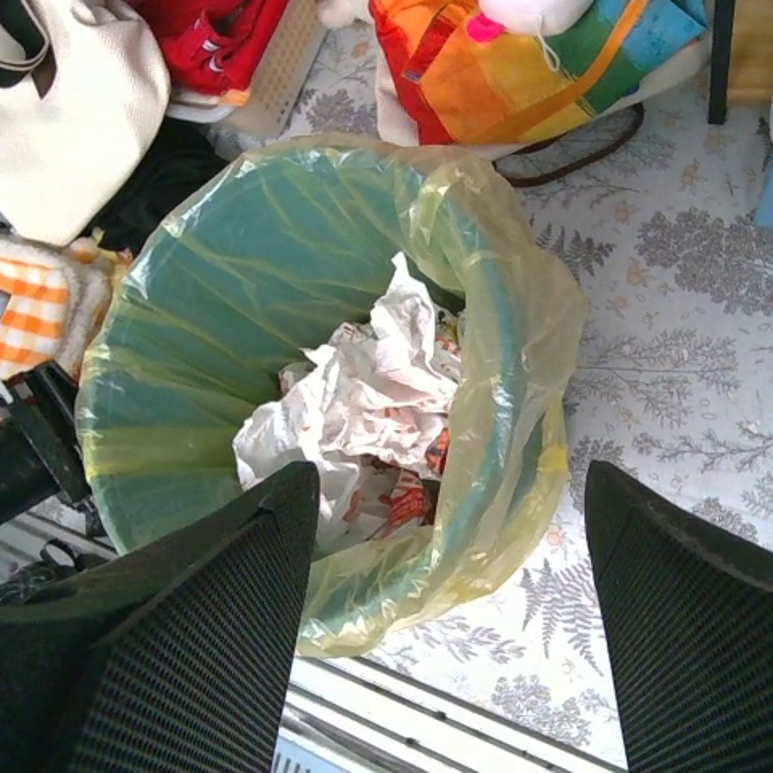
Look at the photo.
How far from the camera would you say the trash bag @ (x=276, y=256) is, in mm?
Around 380 millimetres
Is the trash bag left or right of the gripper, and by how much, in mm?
Left: 104 millimetres
